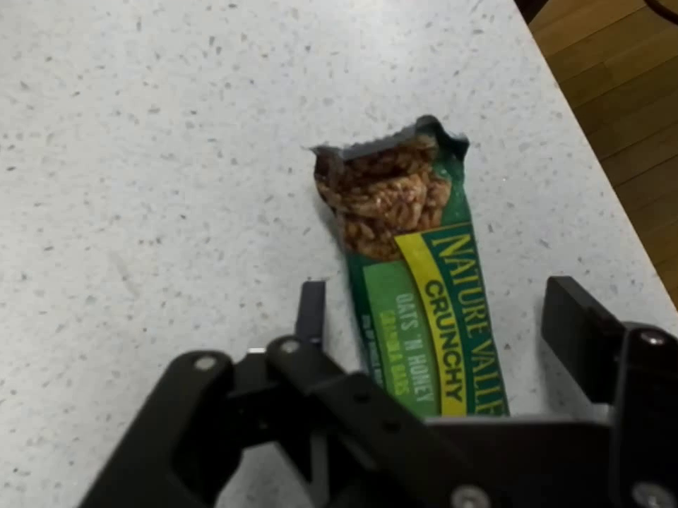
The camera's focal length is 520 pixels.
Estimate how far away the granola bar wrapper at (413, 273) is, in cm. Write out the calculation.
True size ≈ 4.3 cm
Opposite edges: (350, 283), (479, 263)
Size in pixels = √((479 − 350)² + (283 − 263)²) = 131 px
Depth = focal length × true size ÷ size in pixels = 520 × 4.3 ÷ 131 = 17.1 cm
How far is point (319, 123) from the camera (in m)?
0.183
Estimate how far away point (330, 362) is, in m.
0.116
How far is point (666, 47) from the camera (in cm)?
102.7
